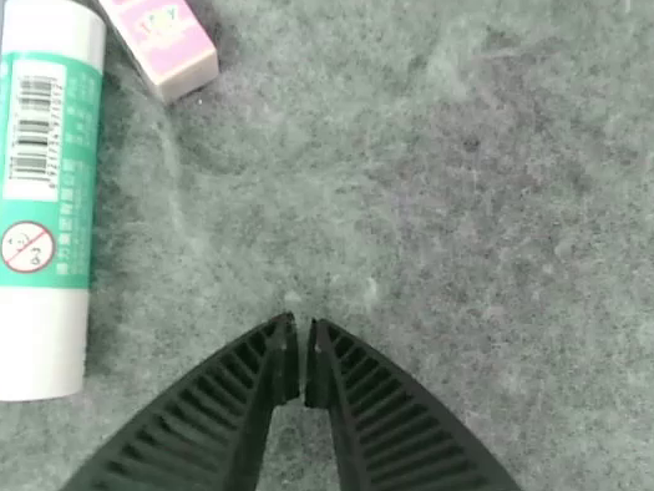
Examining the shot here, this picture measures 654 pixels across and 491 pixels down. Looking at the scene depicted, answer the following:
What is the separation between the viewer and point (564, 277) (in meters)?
0.141

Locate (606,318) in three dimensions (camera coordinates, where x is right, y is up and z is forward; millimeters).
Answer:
(71, -19, 142)

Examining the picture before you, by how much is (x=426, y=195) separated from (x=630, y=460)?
0.085 meters

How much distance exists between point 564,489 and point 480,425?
0.088ft

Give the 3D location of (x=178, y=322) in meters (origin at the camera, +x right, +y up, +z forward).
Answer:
(-0.034, -0.017, 0.128)

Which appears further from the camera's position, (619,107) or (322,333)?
(619,107)

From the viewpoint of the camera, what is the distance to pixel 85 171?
0.123m

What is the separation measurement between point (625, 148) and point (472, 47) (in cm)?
4.8

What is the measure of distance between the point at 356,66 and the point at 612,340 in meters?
0.095

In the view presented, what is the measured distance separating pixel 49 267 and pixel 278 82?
0.065 metres

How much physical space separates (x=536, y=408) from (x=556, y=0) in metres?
0.105

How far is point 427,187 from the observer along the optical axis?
0.453ft

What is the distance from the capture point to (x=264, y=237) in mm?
132

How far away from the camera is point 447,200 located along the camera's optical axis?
0.139 metres

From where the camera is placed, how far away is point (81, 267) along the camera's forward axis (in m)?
0.123

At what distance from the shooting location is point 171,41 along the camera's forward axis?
0.405 ft

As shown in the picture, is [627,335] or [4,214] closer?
[4,214]

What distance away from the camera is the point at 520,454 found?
0.137m

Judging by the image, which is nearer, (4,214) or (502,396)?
(4,214)

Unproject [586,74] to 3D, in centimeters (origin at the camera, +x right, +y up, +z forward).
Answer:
(6.8, 4.5, 14.6)

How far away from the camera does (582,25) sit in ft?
0.481
